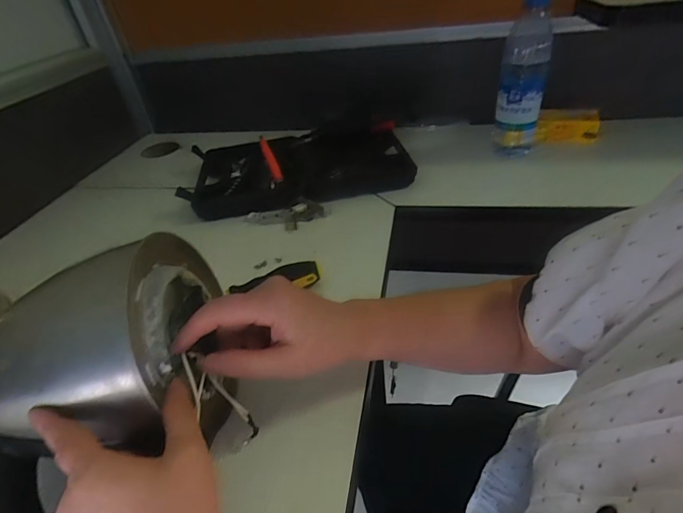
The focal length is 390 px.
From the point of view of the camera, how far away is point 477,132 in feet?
2.270

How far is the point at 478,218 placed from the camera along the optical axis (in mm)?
551

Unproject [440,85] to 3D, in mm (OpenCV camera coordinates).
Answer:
(197, -338, 791)

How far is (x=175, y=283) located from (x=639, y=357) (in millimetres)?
318

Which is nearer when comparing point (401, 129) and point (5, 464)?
point (5, 464)

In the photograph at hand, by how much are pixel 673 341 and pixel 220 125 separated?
99.3cm

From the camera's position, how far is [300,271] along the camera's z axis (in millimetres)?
431

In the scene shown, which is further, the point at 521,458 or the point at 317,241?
the point at 317,241

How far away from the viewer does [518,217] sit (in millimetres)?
537

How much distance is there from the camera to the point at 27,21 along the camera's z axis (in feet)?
2.319

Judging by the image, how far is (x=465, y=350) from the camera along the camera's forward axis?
0.347 metres

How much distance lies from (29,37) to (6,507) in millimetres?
803

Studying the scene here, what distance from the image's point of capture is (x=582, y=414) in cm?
25.0

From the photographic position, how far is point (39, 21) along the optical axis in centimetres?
71.9

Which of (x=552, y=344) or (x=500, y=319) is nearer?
(x=552, y=344)

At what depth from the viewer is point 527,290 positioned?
1.139 ft

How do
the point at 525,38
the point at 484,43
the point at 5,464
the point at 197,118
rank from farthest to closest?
the point at 197,118
the point at 484,43
the point at 525,38
the point at 5,464

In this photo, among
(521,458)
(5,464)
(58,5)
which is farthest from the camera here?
(58,5)

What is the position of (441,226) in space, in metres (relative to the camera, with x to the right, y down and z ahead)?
(0.146, -0.043, 0.571)

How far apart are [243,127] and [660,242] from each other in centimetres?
95.4

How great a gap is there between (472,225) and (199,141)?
0.589 meters

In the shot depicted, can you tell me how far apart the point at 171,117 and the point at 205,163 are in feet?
1.135

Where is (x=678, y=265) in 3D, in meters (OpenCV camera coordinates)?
(0.197, 0.006, 0.229)
